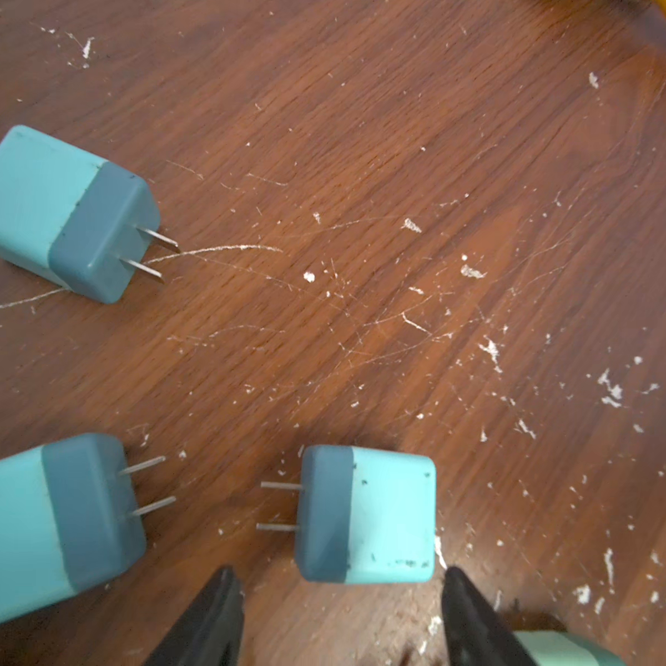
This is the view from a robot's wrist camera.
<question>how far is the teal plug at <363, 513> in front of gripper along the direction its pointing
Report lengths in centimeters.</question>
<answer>Estimated 2.5 cm.</answer>
